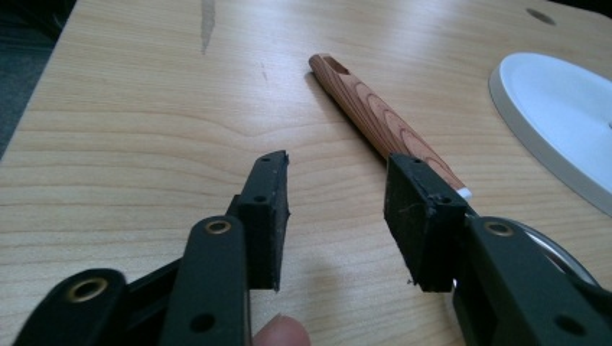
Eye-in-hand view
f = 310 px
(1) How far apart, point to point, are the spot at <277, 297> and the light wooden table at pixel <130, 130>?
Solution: ~95 mm.
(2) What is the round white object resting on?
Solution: A wooden table
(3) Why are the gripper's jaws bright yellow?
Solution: The gripper's jaws aren't yellow; they are black.
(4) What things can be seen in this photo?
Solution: A table, a wood-grain handle with a metal part, a round white object, black gripper jaws and what looks like a fingertip
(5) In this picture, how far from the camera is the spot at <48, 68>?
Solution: ~145 mm.
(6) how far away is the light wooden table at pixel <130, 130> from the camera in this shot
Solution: ~136 mm.
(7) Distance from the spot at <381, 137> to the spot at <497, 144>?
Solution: ~99 mm.
